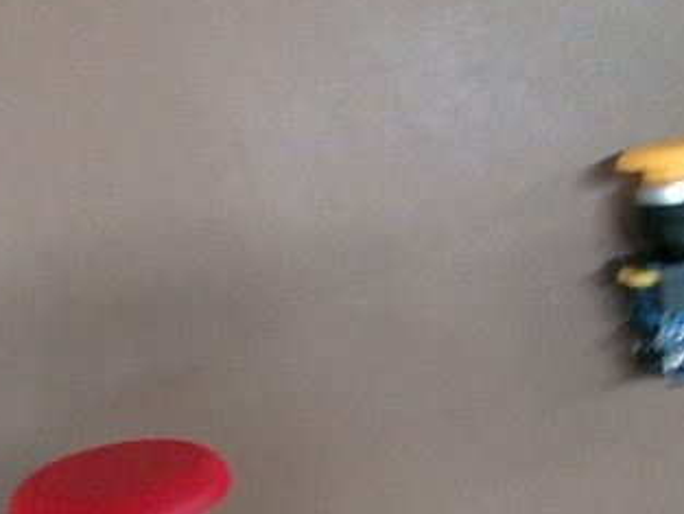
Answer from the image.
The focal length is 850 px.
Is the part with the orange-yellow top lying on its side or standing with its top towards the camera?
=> Lying on its side
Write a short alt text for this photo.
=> A blurry view of a plain brownish-grey surface with two objects partly cut off at the edges of the frame.
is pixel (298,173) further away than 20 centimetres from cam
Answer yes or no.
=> Yes.
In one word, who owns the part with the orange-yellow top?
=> Unknown
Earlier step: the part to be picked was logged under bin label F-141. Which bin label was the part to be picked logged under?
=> F-141
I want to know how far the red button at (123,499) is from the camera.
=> 13.0 centimetres.
